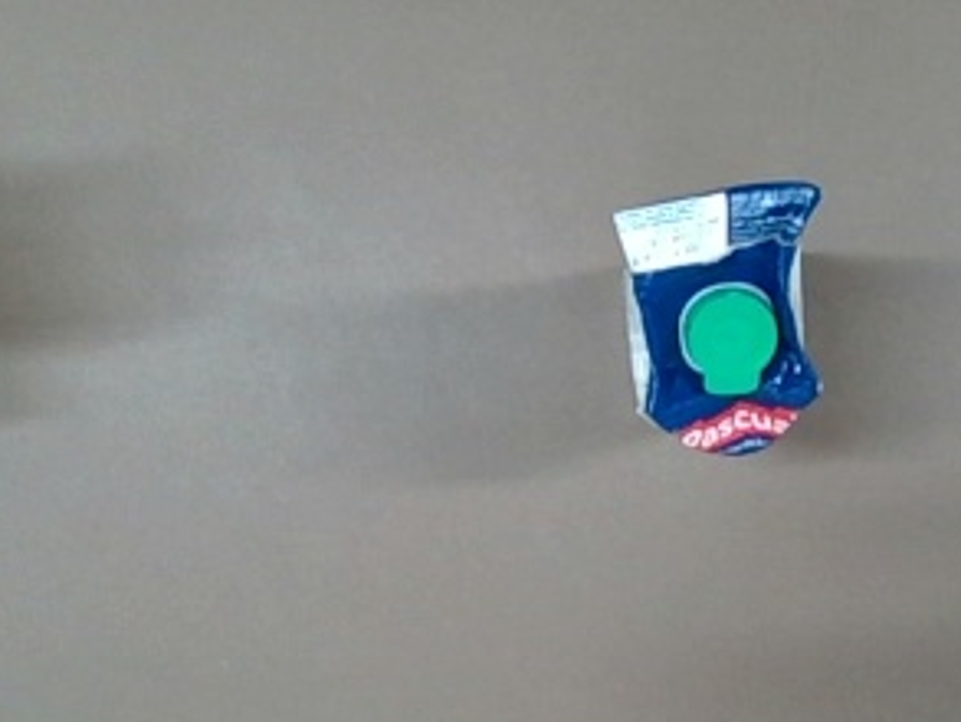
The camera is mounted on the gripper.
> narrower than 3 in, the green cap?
Yep
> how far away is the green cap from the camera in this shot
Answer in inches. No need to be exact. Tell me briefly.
16 in or so.
